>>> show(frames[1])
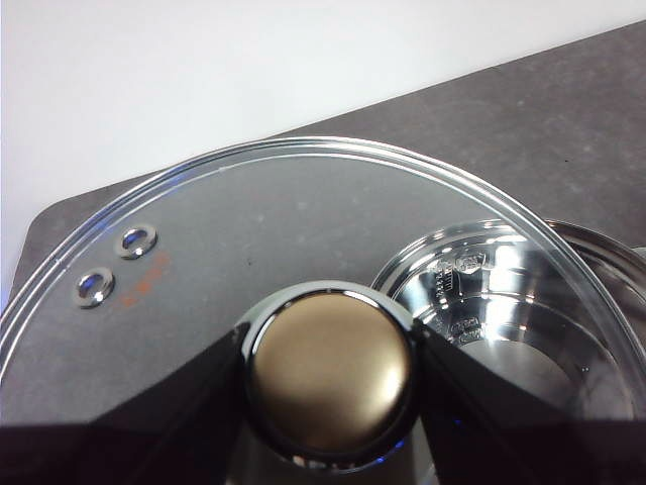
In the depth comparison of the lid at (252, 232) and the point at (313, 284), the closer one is the point at (313, 284).
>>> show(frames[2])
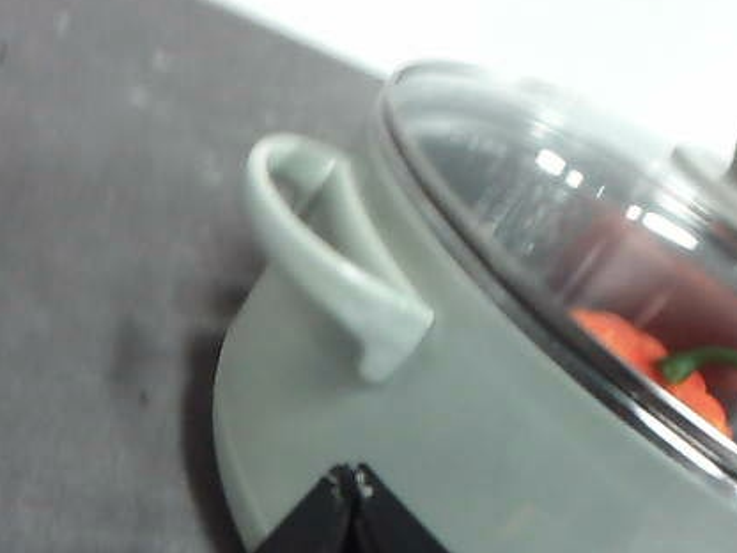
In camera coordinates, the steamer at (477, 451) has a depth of 7.3 inches.
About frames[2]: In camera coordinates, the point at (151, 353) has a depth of 12.5 inches.
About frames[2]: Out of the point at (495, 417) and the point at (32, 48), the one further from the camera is the point at (32, 48).
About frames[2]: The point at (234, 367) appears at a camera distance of 10.6 inches.
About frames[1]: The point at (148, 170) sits 31.0 inches from the camera.
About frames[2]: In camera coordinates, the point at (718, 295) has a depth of 12.5 inches.
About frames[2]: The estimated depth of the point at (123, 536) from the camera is 9.6 inches.
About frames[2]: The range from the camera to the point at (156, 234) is 15.1 inches.
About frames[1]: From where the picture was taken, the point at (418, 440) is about 5.2 inches away.
